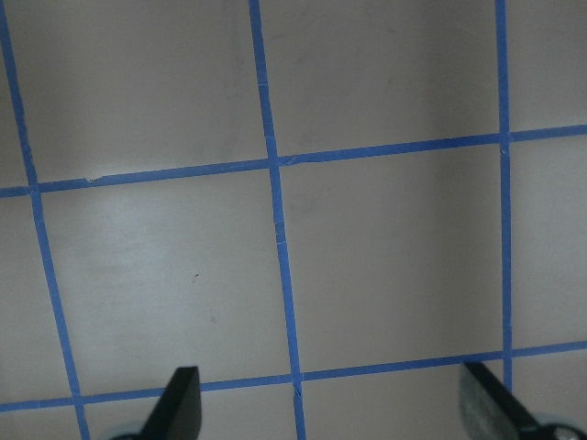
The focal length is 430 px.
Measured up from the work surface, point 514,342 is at 0.000 meters.
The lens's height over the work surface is 0.442 meters.
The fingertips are 0.294 meters off the work surface.
